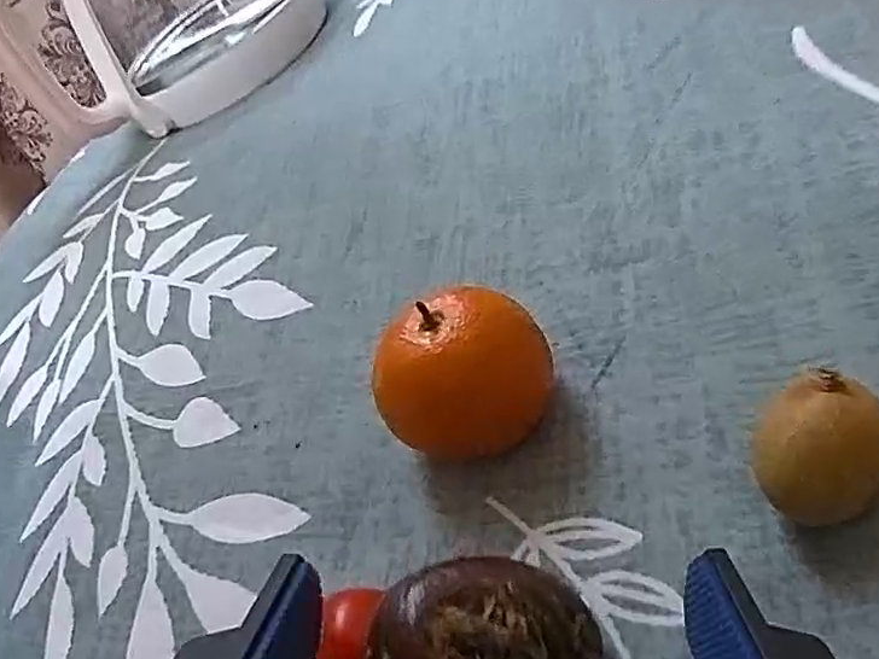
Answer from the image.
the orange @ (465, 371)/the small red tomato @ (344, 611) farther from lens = orange
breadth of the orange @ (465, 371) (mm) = 40
